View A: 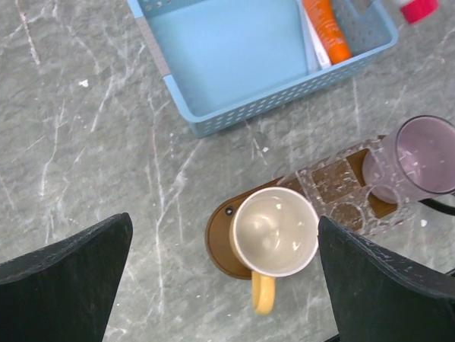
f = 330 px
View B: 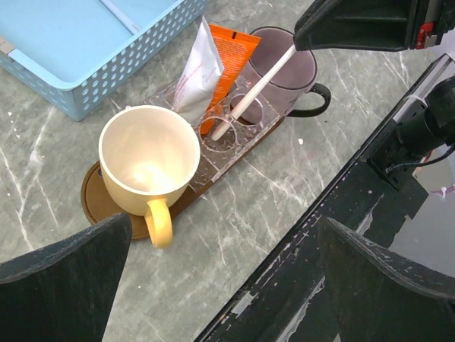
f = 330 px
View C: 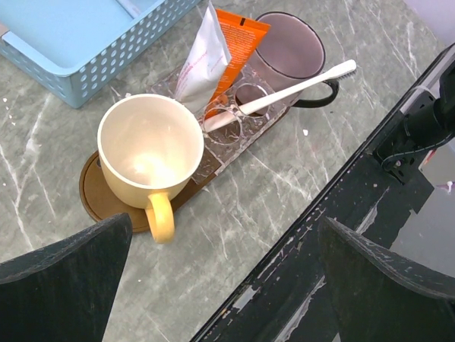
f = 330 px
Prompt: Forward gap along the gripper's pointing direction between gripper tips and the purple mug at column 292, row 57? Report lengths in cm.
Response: ~29.5 cm

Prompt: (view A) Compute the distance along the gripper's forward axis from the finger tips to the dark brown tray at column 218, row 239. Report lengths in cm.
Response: ~11.6 cm

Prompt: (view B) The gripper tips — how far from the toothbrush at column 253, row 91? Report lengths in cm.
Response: ~19.5 cm

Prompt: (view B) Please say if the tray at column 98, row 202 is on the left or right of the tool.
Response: Left

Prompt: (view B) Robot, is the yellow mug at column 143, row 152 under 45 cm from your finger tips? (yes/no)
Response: Yes

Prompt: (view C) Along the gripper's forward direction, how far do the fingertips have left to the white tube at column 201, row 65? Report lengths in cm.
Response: ~15.3 cm

